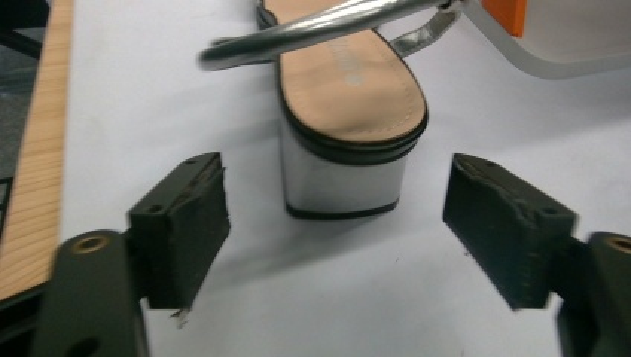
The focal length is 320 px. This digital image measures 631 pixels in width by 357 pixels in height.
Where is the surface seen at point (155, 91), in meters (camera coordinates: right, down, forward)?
(-0.088, -0.048, 0.177)

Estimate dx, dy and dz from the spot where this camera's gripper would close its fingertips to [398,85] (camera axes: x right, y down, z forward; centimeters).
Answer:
(1.9, -3.5, 0.3)

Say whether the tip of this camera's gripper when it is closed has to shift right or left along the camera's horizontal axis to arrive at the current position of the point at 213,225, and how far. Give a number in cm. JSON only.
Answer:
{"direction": "left", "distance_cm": 3.8}

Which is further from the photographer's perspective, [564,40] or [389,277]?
[564,40]

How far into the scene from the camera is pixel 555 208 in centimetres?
7.1

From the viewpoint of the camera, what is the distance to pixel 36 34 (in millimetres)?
1114

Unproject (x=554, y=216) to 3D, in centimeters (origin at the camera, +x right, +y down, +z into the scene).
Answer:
(5.1, 0.8, 6.8)

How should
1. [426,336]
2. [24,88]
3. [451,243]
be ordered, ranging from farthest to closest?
1. [24,88]
2. [451,243]
3. [426,336]

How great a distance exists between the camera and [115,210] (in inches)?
5.42

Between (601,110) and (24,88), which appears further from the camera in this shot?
(24,88)

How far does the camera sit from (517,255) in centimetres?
7.3

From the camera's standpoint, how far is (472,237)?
90 millimetres

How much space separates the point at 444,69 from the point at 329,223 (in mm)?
132

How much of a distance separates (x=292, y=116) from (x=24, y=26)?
138.5cm

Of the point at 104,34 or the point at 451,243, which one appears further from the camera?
the point at 104,34

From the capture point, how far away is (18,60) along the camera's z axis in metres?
1.095

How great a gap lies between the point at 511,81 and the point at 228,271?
0.200 metres

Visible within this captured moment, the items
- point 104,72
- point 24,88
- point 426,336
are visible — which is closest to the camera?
point 426,336

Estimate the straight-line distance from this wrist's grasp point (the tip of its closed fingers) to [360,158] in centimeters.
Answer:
1.4

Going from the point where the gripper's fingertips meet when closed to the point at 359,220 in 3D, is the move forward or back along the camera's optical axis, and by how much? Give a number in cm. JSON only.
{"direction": "forward", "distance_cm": 3.2}

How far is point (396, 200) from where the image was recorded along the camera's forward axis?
0.480 ft

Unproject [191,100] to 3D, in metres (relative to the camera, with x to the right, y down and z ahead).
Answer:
(-0.068, -0.043, 0.175)

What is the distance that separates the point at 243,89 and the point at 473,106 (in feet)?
0.437

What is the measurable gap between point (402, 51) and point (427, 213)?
0.074m

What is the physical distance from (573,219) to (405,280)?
0.236 feet

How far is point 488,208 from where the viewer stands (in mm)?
82

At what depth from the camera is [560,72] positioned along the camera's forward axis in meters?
0.202
